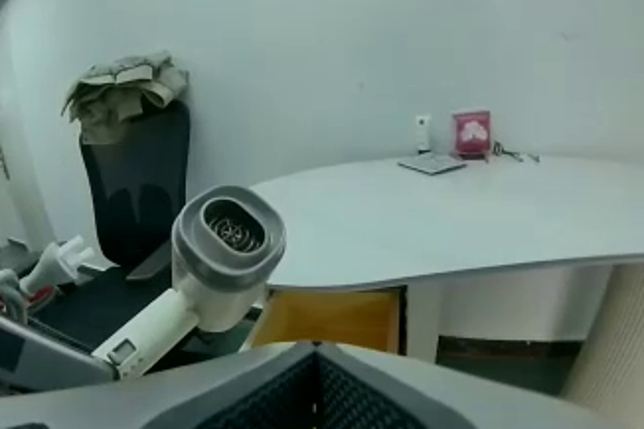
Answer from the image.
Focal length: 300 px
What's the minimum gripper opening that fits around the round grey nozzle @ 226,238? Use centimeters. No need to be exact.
7 cm

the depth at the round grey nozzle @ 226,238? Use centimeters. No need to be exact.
Somewhere near 17 cm.

